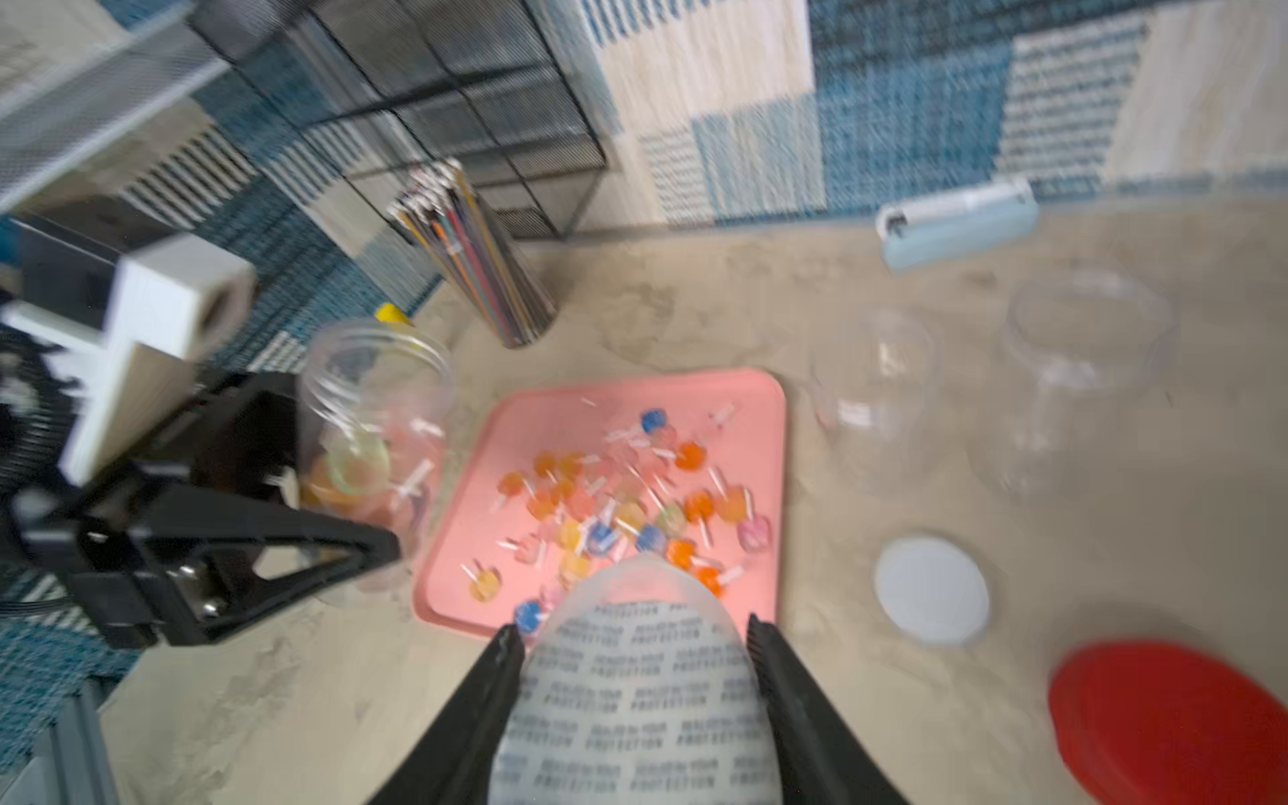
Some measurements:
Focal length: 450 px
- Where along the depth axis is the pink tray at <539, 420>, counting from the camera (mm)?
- I'd estimate 462 mm.
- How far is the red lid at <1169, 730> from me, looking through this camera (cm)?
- It's about 17.5 cm away.
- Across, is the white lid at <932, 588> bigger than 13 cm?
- No
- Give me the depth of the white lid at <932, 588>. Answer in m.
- 0.246 m.
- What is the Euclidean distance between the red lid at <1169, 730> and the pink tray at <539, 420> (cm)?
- About 43.1 cm, straight-line.
